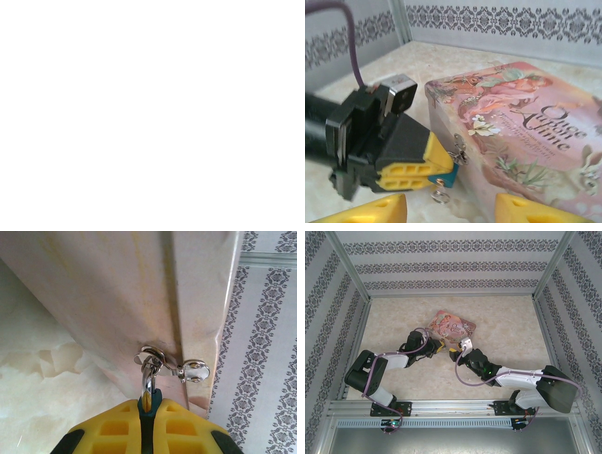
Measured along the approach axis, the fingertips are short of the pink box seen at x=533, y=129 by 0.11 m.
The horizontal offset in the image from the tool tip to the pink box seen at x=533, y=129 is 0.08 m to the right.
